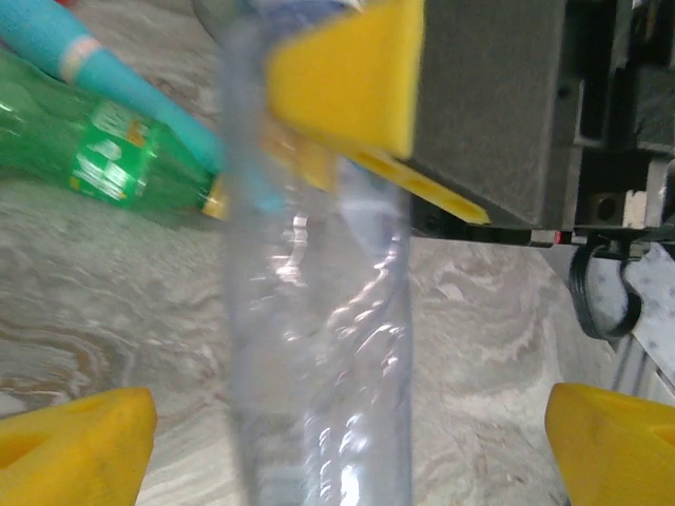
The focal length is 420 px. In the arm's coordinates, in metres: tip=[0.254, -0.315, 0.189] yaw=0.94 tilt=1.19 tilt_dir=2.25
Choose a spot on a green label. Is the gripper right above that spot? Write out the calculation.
Green label: at (109, 163)
Where the gripper would land: (163, 498)
Error right in the picture ≈ -0.082 m
Error up in the picture ≈ 0.150 m
Picture right, in the arm's axes = (cos(yaw), sin(yaw)) = (cos(0.94), sin(0.94)) = (0.590, 0.808)
Picture up, in the arm's axes = (-sin(yaw), cos(yaw)) = (-0.808, 0.590)
Move = error right × picture right + error up × picture up = -0.082 × (0.590, 0.808) + 0.150 × (-0.808, 0.590) = (-0.170, 0.022) m
Target = tip + move = (0.254, -0.315) + (-0.170, 0.022) = (0.084, -0.293) m
Distance to move = √((-0.170)² + 0.022²) = 0.171 m
Lined up (within 0.02 m)? 0.171 ≥ 0.02, so no
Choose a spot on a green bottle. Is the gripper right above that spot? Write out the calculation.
Green bottle: at (66, 136)
Where the gripper would land: (163, 498)
Error right in the picture ≈ -0.106 m
Error up in the picture ≈ 0.155 m
Picture right, in the arm's axes = (cos(yaw), sin(yaw)) = (cos(0.94), sin(0.94)) = (0.590, 0.808)
Picture up, in the arm's axes = (-sin(yaw), cos(yaw)) = (-0.808, 0.590)
Move = error right × picture right + error up × picture up = -0.106 × (0.590, 0.808) + 0.155 × (-0.808, 0.590) = (-0.188, 0.006) m
Target = tip + move = (0.254, -0.315) + (-0.188, 0.006) = (0.066, -0.309) m
Distance to move = √((-0.188)² + 0.006²) = 0.188 m
Lined up (within 0.02 m)? 0.188 ≥ 0.02, so no
